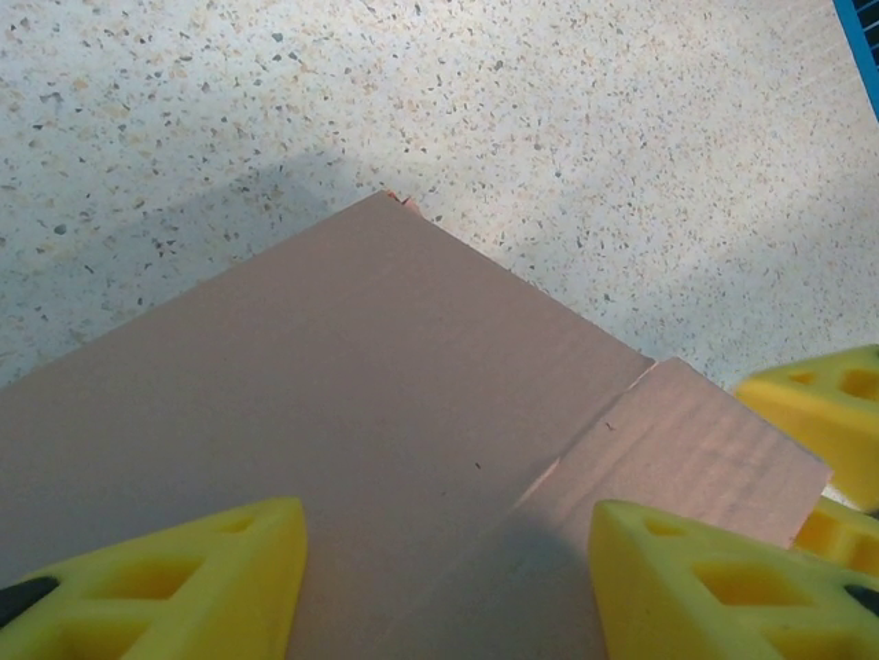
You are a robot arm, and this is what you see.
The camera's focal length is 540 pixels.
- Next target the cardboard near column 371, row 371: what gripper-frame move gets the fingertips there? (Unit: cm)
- Left: 1.8 cm, up: 0.7 cm, forward: 4.0 cm
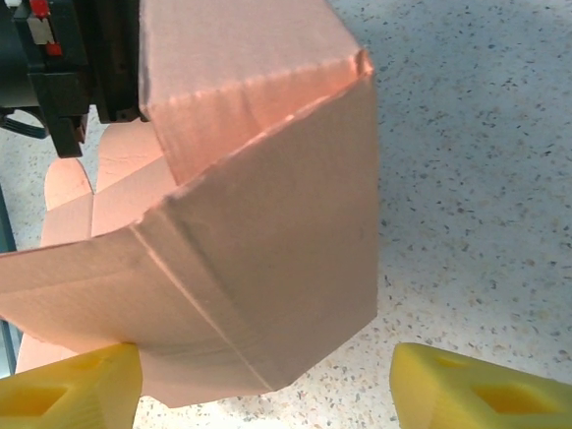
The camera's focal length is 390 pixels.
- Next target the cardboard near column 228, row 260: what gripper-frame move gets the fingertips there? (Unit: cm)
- Left: 0.7 cm, up: 3.1 cm, back: 0.4 cm
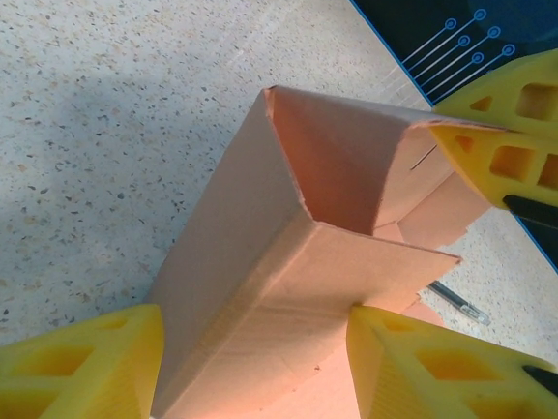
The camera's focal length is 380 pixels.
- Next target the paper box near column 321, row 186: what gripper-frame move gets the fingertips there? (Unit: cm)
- Right: 1.6 cm, up: 3.1 cm, forward: 1.5 cm
